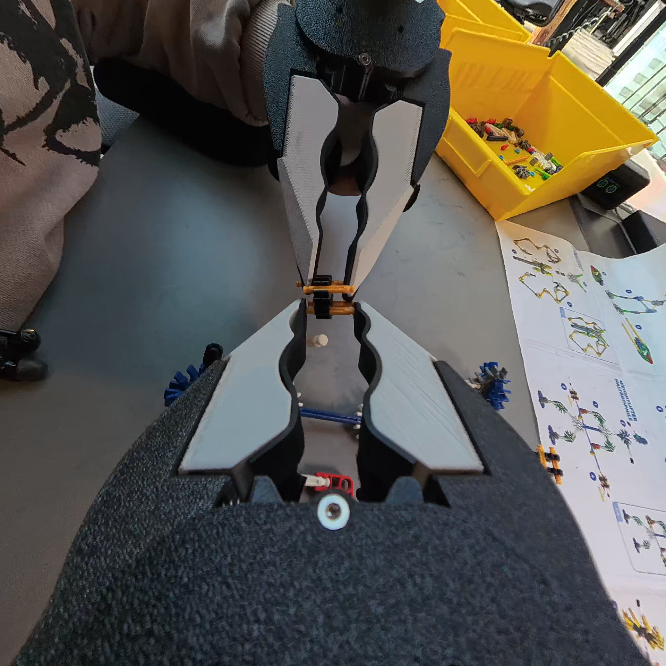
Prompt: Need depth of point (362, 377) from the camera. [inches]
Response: I'd estimate 8 inches.

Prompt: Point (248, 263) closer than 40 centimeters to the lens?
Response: Yes

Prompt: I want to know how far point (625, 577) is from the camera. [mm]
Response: It's roughly 206 millimeters from the lens.

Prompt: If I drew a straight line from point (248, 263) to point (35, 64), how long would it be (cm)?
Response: approx 15 centimeters

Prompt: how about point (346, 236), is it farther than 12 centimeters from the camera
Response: Yes

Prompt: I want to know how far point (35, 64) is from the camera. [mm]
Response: 147 millimeters or so.

